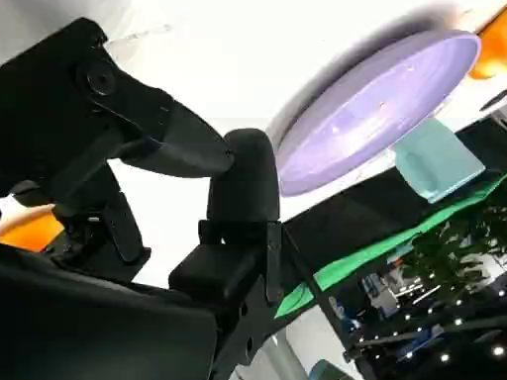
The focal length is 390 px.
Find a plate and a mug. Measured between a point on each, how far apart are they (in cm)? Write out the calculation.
Plate: pixel (380, 105), depth ~ 36.0 cm
Mug: pixel (439, 164), depth ~ 47.3 cm
Offset in the image plane ~ 12.5 cm
Depth offset = 47.3 - 36.0 = 11.3 cm
Distance = sqrt(offset in the image plane**2 + depth offset**2) = sqrt(12.5**2 + 11.3**2) = 16.9 cm
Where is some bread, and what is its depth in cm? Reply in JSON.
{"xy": [29, 228], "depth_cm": 22.4}
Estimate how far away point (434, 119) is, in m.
0.50
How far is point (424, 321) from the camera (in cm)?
460.4
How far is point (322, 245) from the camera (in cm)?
94.3
